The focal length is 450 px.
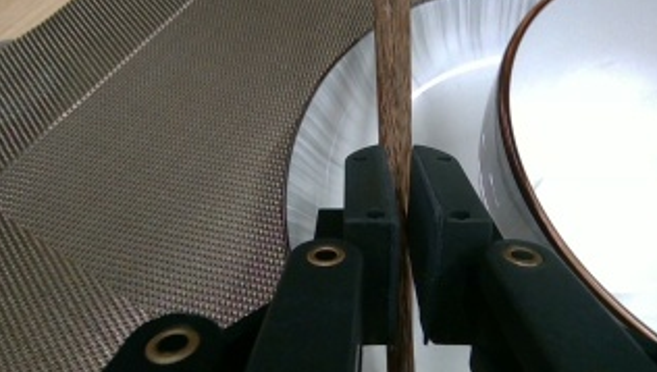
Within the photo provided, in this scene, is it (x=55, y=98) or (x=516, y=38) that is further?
(x=55, y=98)

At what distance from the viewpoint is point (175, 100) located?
0.196m

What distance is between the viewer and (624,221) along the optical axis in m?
0.129

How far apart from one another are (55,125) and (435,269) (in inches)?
7.07

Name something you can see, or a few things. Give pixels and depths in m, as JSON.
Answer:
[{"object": "white bowl", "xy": [641, 98], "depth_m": 0.137}, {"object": "white brown-rimmed plate", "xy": [352, 117], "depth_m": 0.165}]

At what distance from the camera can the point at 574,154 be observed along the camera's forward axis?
13.9 cm

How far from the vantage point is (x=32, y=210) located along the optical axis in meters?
0.176

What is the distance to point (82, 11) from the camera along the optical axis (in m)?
0.224

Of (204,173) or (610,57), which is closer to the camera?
(610,57)

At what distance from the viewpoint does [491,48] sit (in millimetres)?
179

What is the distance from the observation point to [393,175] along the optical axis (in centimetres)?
10.3

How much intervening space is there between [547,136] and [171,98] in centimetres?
15.0

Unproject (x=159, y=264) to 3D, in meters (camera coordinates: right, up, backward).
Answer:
(-0.059, -0.028, -0.164)

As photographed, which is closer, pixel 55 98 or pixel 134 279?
pixel 134 279

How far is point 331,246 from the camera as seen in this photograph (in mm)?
76

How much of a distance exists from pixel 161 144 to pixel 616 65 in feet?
0.549

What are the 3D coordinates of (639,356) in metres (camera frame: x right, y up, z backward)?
(0.036, -0.020, -0.051)

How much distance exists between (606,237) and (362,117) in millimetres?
90
